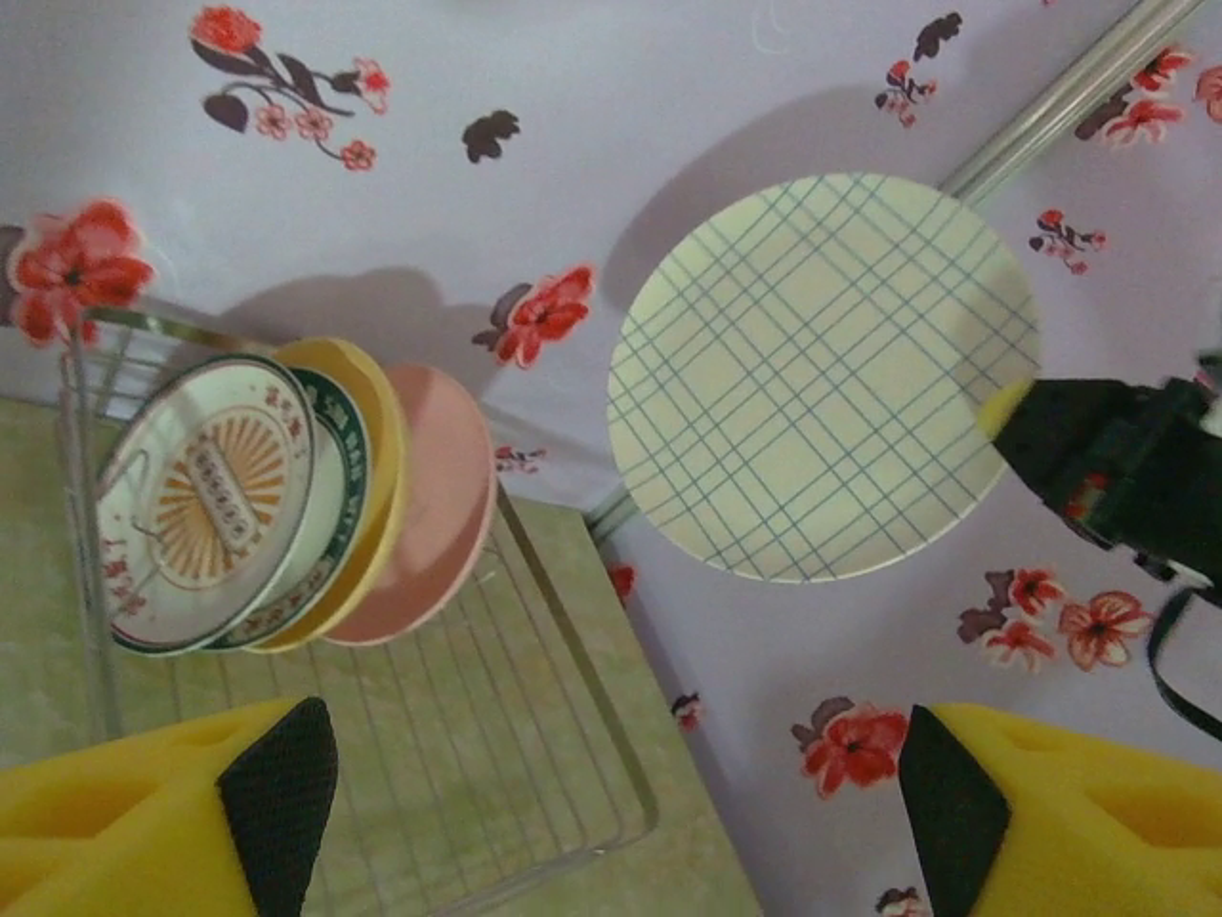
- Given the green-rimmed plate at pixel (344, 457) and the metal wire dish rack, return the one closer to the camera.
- The green-rimmed plate, by the look of it.
